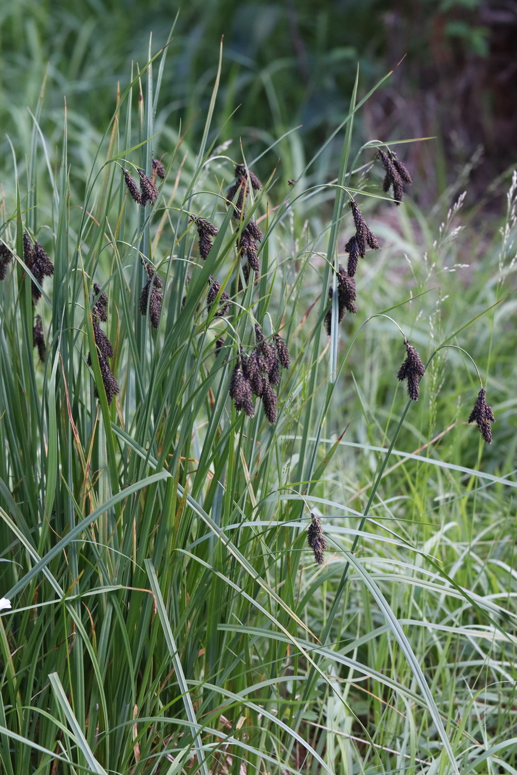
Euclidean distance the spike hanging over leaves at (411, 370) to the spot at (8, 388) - 24.2 cm.
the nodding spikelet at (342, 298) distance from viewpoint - 62.3 cm.
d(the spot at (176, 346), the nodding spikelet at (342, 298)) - 10.1 cm.
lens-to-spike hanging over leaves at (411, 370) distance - 57.4 cm.
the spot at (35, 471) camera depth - 65.3 cm.
